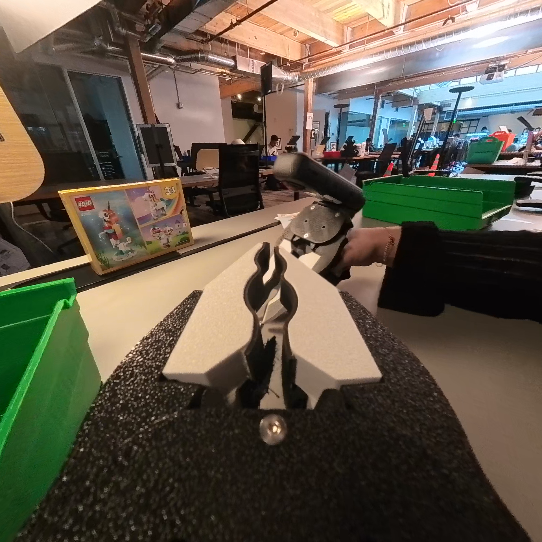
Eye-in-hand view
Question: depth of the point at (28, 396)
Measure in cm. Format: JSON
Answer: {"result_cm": 10.4}

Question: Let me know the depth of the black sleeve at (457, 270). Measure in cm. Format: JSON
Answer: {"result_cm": 27.0}

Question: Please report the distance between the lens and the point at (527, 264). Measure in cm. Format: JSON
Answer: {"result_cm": 24.6}

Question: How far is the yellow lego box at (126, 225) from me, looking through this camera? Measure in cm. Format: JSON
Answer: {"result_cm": 41.1}

